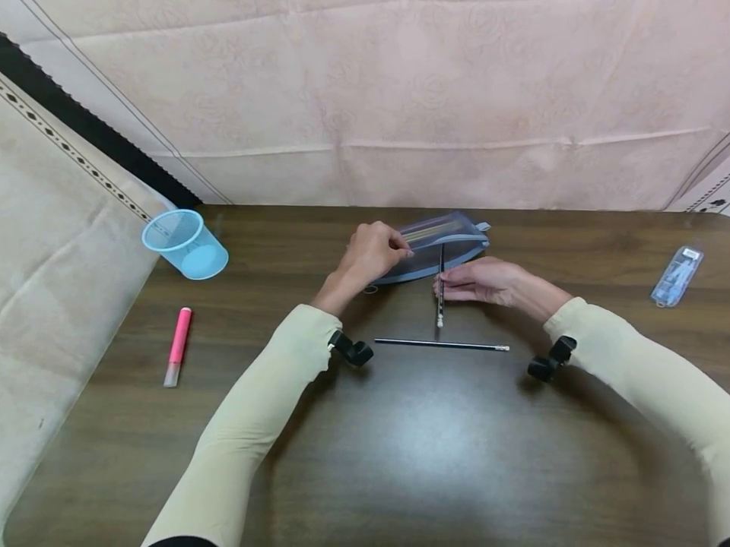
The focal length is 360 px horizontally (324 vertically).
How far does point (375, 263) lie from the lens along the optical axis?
455 millimetres

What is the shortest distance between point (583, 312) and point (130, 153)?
694mm

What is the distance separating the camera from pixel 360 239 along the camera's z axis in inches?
18.77

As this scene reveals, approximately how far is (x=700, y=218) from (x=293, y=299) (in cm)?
71.1

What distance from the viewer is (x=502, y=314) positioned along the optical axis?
52.2 centimetres

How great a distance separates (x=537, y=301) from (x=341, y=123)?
0.375 metres

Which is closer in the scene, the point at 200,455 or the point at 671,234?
the point at 200,455

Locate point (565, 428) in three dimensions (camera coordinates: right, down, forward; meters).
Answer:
(0.244, 0.210, 0.424)

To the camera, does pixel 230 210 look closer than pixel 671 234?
No

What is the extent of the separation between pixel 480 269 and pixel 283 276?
0.335 meters

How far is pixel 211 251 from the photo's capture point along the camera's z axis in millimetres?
649

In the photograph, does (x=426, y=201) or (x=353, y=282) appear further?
(x=426, y=201)

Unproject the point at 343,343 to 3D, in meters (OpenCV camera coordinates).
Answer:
(-0.025, 0.090, 0.423)

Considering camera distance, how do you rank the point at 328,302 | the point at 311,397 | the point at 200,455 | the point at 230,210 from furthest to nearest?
the point at 230,210 > the point at 311,397 > the point at 328,302 > the point at 200,455

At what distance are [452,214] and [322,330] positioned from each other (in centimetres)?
35.6

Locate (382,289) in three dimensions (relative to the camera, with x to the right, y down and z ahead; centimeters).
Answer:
(2.9, 3.0, 58.8)

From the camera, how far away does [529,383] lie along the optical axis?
461mm

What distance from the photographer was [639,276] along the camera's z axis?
1.731 feet

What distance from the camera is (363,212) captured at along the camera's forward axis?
2.321ft

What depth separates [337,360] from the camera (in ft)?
1.705

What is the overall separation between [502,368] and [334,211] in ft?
1.443

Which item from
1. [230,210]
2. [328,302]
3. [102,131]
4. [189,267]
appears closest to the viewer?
[328,302]

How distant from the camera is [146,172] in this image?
63.4 centimetres
